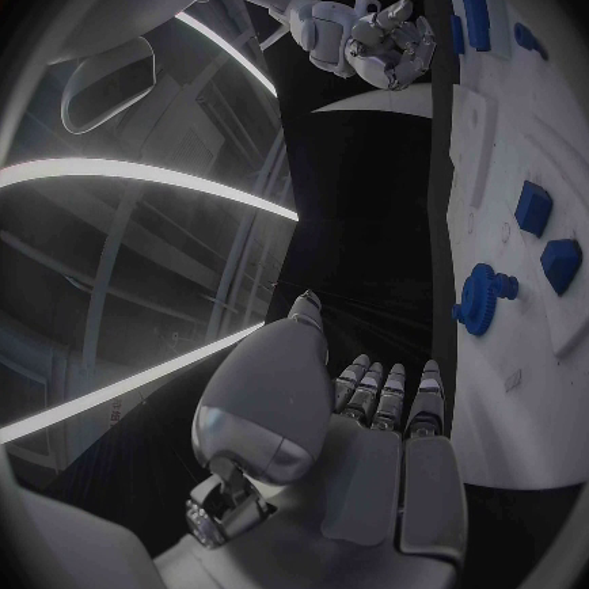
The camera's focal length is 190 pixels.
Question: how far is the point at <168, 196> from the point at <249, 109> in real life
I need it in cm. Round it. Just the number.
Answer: 175

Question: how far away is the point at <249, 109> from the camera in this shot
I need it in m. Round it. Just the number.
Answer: 2.42

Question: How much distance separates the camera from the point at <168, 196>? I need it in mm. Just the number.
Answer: 1877

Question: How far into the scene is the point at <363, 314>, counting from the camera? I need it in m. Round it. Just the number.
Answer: 1.23

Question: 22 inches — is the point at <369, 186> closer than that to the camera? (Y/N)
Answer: N.

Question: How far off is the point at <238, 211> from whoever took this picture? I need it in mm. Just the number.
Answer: 2837

